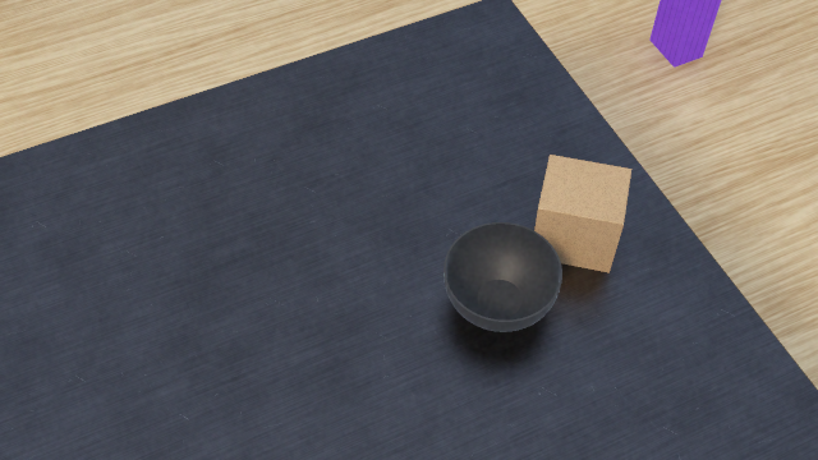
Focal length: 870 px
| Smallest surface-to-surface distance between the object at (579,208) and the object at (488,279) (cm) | 0.4 |
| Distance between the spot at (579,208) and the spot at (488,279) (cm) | 11.4 |
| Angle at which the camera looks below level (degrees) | 55 |
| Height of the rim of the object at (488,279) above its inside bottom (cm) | 5.0 |
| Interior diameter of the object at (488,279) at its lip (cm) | 10.3 |
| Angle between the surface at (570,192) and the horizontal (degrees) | 0 |
